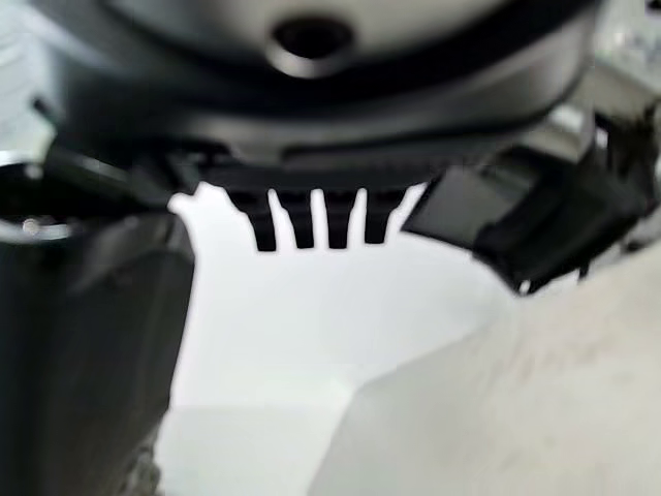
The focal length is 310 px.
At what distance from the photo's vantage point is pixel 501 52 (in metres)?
0.045

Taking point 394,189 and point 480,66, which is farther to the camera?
point 394,189

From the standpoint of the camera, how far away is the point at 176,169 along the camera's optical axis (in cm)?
6.2

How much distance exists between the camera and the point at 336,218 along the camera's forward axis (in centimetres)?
14.2

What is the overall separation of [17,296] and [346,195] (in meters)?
0.095

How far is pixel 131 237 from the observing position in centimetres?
6.2

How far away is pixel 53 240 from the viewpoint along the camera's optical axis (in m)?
0.075

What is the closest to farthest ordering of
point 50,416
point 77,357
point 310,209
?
point 50,416, point 77,357, point 310,209

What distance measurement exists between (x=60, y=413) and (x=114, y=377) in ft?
0.036

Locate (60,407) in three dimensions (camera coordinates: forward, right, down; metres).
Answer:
(0.064, -0.056, 0.031)

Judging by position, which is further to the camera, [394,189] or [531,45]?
[394,189]

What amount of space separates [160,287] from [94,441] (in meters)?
0.045

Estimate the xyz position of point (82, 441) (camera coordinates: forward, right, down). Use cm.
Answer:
(7.3, -5.9, 4.4)

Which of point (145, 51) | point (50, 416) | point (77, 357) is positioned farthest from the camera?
point (77, 357)

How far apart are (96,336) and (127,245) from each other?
0.82 inches

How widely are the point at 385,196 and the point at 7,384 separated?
0.346 ft

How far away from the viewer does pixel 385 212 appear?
0.125 metres

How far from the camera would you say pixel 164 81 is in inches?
1.76

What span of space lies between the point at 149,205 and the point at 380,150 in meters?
0.049

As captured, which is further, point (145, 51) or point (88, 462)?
point (88, 462)

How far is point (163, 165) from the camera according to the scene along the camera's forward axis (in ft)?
0.197

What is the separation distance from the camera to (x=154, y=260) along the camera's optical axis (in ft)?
0.228

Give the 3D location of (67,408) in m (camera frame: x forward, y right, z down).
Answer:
(0.066, -0.055, 0.032)
